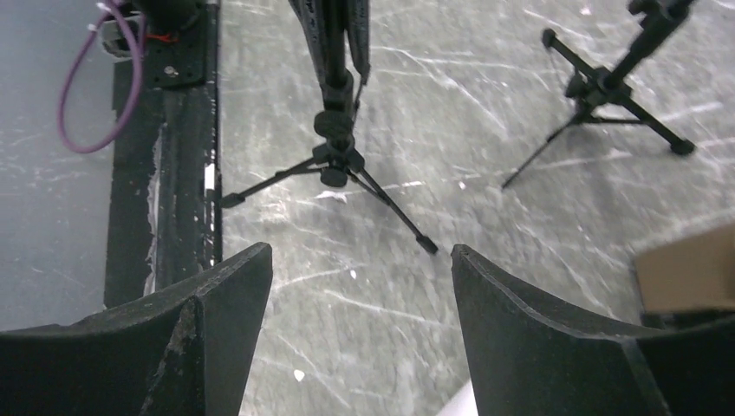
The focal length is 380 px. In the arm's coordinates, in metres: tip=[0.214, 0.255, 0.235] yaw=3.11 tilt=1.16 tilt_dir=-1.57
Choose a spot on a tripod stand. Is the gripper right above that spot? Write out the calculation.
Tripod stand: at (598, 87)
Going straight down, the gripper lands at: (387, 292)
Gap right in the picture ≈ 0.190 m
Gap up in the picture ≈ 0.168 m
Picture right, in the arm's axes = (cos(yaw), sin(yaw)) = (cos(3.11), sin(3.11)) = (-1.000, 0.032)
Picture up, in the arm's axes = (-sin(yaw), cos(yaw)) = (-0.032, -1.000)
Move = gap right × picture right + gap up × picture up = 0.190 × (-1.000, 0.032) + 0.168 × (-0.032, -1.000) = (-0.195, -0.162) m
New position = tip + move = (0.214, 0.255) + (-0.195, -0.162) = (0.019, 0.093) m
Distance to move = √((-0.195)² + (-0.162)²) = 0.254 m
Lined up (within 0.02 m)? 0.254 ≥ 0.02, so no
